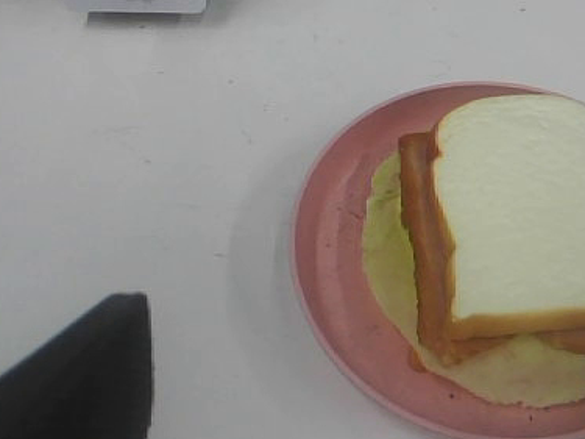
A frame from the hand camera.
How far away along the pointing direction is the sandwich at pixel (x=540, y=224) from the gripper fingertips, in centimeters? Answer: 22.6 cm
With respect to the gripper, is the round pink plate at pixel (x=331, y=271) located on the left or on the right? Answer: Left
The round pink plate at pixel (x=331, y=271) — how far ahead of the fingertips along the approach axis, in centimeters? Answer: 24.4 cm
